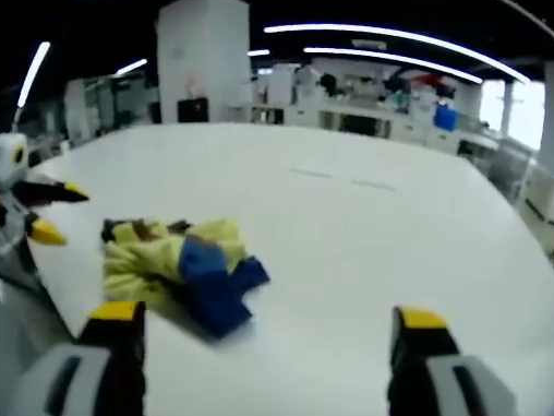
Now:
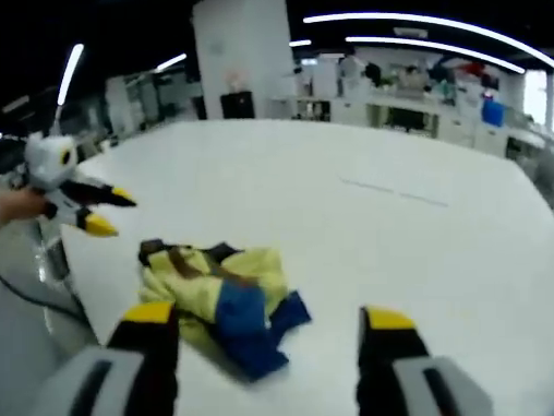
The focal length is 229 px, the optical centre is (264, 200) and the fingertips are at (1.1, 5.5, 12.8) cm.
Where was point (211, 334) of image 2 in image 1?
[173, 296]
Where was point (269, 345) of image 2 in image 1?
[233, 299]
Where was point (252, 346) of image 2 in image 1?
[216, 302]
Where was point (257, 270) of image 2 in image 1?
[216, 238]
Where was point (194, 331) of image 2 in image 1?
[157, 295]
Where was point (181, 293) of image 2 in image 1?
[145, 251]
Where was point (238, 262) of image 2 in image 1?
[197, 231]
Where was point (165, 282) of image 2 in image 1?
[128, 247]
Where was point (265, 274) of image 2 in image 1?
[223, 242]
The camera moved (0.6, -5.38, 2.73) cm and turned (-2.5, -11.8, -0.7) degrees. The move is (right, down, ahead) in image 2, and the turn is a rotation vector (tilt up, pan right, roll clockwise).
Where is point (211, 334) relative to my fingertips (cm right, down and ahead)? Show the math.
In image 1: (173, 296)
Lens distortion: too large to triangulate
Estimated depth ≈ 22.3 cm
Right of the camera ≈ -6.0 cm
Down from the camera ≈ 15.3 cm
Offset = (right, down, depth) - fingertips = (-6.0, 15.3, 22.3) - (1.1, 5.5, 12.8) = (-7.1, 9.8, 9.5) cm
If I closed now, would that point be between the fingertips? no
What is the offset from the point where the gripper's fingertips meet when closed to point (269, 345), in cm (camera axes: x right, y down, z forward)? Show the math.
In image 1: (233, 299)
Lens distortion: too large to triangulate
Estimated depth ≈ 18.0 cm
Right of the camera ≈ 0.5 cm
Down from the camera ≈ 13.3 cm
Offset = (right, down, depth) - fingertips = (0.5, 13.3, 18.0) - (1.1, 5.5, 12.8) = (-0.6, 7.8, 5.2) cm
If I closed now, would that point be between the fingertips? no
